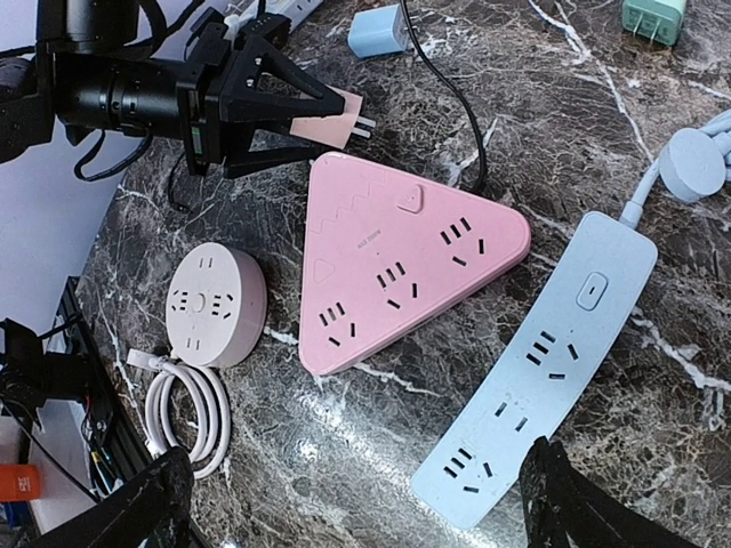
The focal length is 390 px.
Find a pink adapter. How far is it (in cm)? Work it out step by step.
Position in the image: (402, 244)
Opposite edges: (303, 261), (501, 274)
Size in the image = sqrt((501 - 303)^2 + (274 - 261)^2) = 198 px
Real size: about 11.3 cm
Distance from the camera = focal length * real size / size in the image = 390 * 11.3 / 198 = 22.3 cm
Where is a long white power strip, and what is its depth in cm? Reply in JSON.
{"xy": [569, 330], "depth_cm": 16.4}
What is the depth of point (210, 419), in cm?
29.3
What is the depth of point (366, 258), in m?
0.217
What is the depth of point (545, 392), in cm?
16.3
